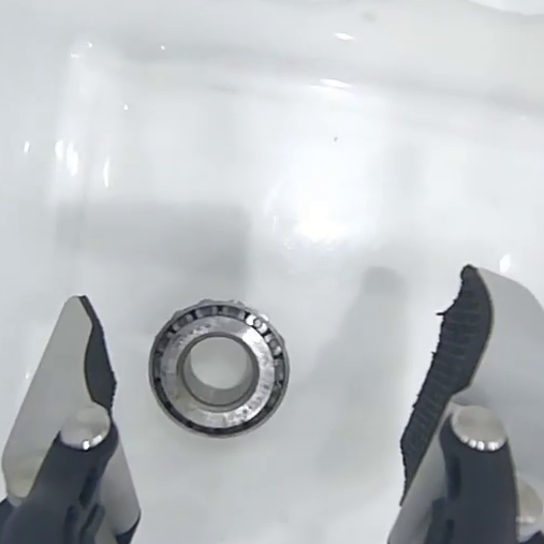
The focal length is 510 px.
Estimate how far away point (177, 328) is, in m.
0.14
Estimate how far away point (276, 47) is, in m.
0.14
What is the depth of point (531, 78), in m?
0.13
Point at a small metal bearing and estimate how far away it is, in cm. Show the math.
Pixel: (217, 364)
Edges: (150, 368), (287, 368)
Size in the image = 287 - 150 = 137 px
Physical size ≈ 3.6 cm
Distance = focal length · physical size / size in the image = 510 · 3.6 / 137 = 13.4 cm
